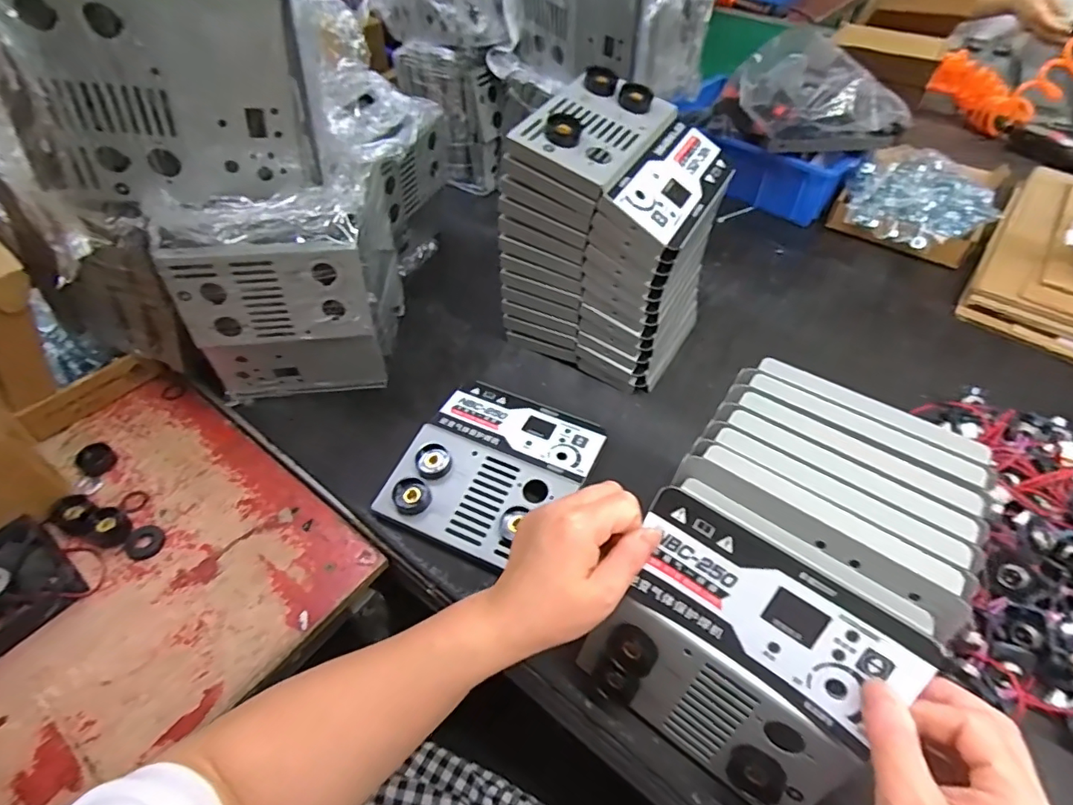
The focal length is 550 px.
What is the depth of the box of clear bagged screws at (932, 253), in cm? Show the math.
Endpoints: (824, 225), (984, 225)
Real span ~ 21.3 cm
Span in the image = 984 - 824 = 160 px
Depth = focal length * real span / span in the image = 550 * 21.3 / 160 = 73.2 cm
